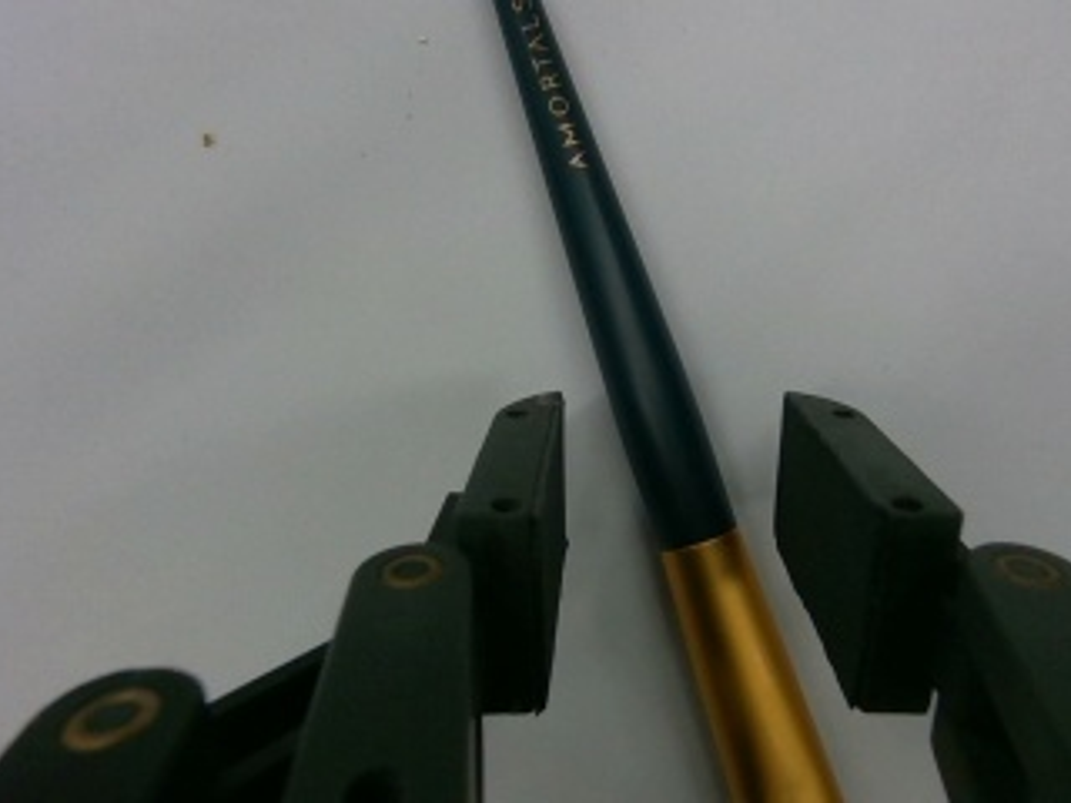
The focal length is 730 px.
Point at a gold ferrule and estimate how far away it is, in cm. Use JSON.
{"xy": [754, 710], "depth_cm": 9.2}
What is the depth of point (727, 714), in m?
0.09
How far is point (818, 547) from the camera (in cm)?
8.3
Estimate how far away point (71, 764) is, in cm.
4.8
